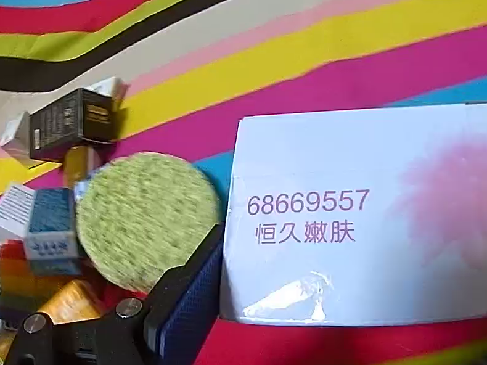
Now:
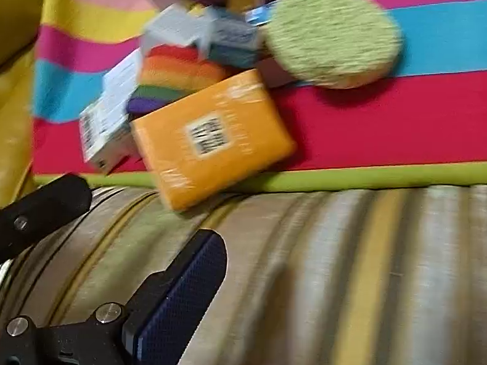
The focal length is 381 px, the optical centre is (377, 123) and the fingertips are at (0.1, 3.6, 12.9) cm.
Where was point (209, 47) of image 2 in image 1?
[32, 264]
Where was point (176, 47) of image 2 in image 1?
[19, 245]
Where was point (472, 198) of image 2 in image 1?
out of view
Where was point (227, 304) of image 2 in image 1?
out of view
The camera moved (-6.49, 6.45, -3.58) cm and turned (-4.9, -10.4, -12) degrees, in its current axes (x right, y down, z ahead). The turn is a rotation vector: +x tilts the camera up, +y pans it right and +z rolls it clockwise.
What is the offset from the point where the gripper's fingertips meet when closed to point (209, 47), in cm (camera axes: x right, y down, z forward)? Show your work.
Same point in image 1: (32, 264)
Lens distortion: too large to triangulate
Depth by eye ≈ 18.8 cm
Right of the camera ≈ -9.0 cm
Down from the camera ≈ -4.1 cm
From the fingertips = (right, down, depth) − fingertips = (-9.0, -4.1, 18.8) − (0.1, 3.6, 12.9) = (-9.1, -7.7, 5.9) cm
Between the fingers? no
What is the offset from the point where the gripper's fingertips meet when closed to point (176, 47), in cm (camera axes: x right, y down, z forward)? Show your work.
Same point in image 1: (19, 245)
Lens distortion: too large to triangulate
Depth by eye ≈ 21.7 cm
Right of the camera ≈ -12.9 cm
Down from the camera ≈ -4.9 cm
From the fingertips = (right, down, depth) − fingertips = (-12.9, -4.9, 21.7) − (0.1, 3.6, 12.9) = (-13.0, -8.5, 8.8) cm
Between the fingers? no
